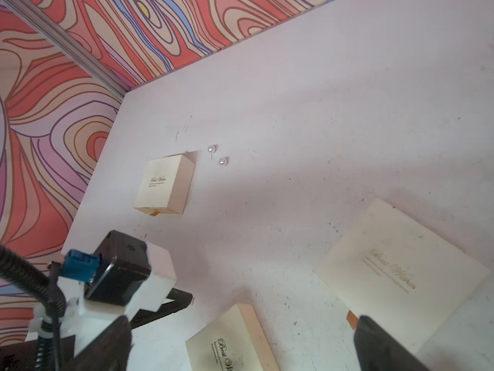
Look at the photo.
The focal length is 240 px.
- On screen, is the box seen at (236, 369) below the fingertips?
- Yes.
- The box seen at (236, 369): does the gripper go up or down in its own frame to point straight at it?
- Down.
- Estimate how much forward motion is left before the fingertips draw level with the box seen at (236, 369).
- Roughly 8.2 centimetres.
